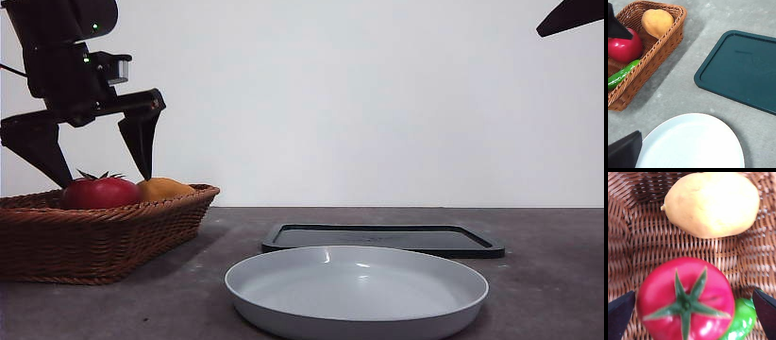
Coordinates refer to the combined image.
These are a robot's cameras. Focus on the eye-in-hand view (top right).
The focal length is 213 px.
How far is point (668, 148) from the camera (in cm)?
35.8
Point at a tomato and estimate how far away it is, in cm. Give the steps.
Position in the image: (622, 48)
Edges: (608, 55), (641, 39)
Span in pixels = sqrt((641 - 608)^2 + (55 - 39)^2) = 37 px
Real span ≈ 7.9 cm
Distance from the camera = focal length * real span / span in pixels = 213 * 7.9 / 37 = 45.5 cm
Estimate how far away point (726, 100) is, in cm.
39.1
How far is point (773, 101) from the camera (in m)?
0.363
